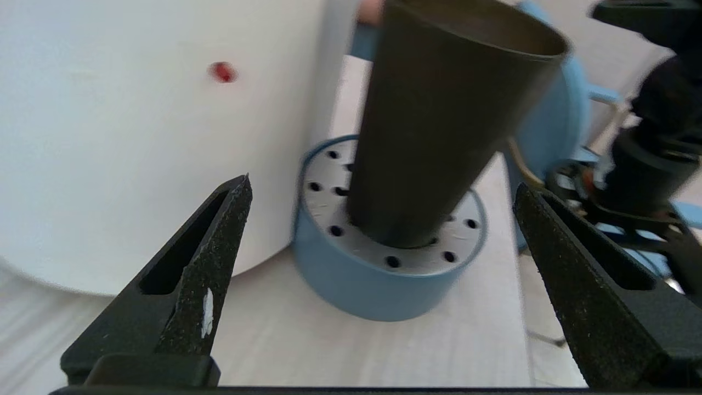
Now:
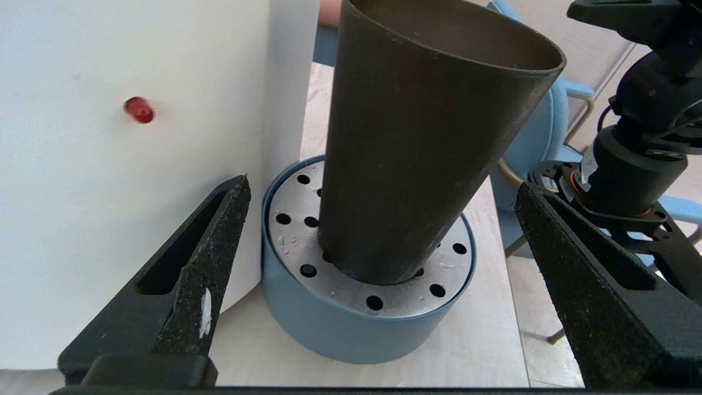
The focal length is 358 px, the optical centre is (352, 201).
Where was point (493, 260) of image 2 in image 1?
[502, 242]
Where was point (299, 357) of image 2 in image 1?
[322, 311]
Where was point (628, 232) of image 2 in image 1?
[639, 231]
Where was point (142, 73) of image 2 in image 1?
[227, 43]
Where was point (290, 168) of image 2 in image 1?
[322, 143]
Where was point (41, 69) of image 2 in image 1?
[159, 36]
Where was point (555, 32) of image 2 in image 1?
[584, 36]
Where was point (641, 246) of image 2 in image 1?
[651, 245]
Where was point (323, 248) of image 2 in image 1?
[350, 214]
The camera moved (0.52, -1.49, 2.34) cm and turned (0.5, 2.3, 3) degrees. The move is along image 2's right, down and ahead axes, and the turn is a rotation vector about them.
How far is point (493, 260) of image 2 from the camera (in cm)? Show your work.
In image 1: (502, 242)
Lens distortion: small
Corrected for the turn = (502, 242) rotated by (-0.5, -2.3, -3) degrees = (487, 237)
Disparity in y = 237 - 260 = -23 px
Pixels from centre = 237 - 201 = 36 px
Depth = (focal length * move down - pixels from centre * move ahead) / disparity = (358 * (-1.49) - 36 * 2.34) / (-23) = (-533.42 - 84.24) / (-23) = -617.66 / (-23) = 26.9 cm
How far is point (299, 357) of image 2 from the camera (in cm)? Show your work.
In image 1: (322, 311)
Lens distortion: small
Corrected for the turn = (322, 311) rotated by (-0.5, -2.3, -3) degrees = (313, 317)
Disparity in y = 317 - 357 = -40 px
Pixels from centre = 317 - 201 = 116 px
Depth = (focal length * move down - pixels from centre * move ahead) / disparity = (358 * (-1.49) - 116 * 2.34) / (-40) = (-533.42 - 271.44) / (-40) = -804.86 / (-40) = 20.1 cm
